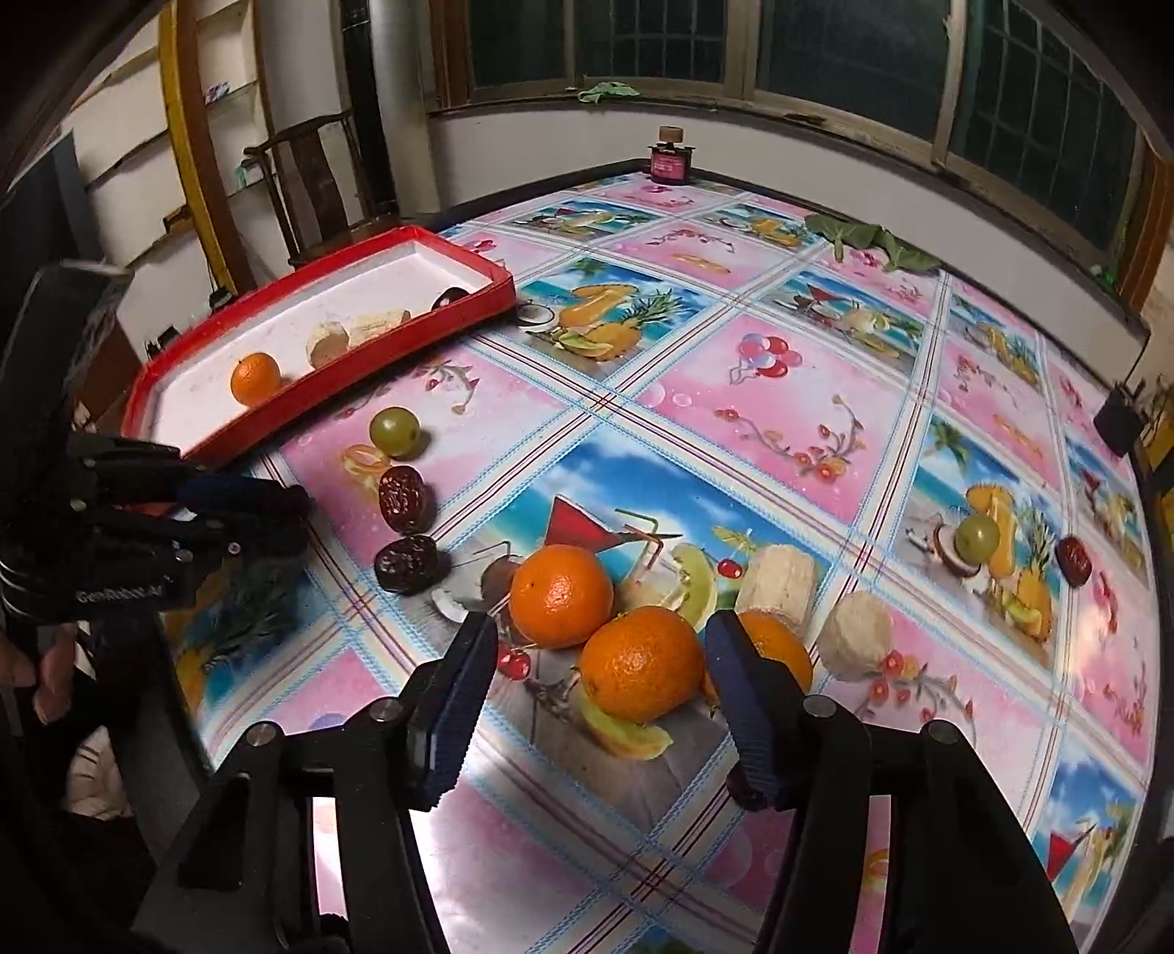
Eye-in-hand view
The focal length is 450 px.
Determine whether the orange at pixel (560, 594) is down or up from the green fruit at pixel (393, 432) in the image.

Down

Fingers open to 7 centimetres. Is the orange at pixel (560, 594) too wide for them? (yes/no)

No

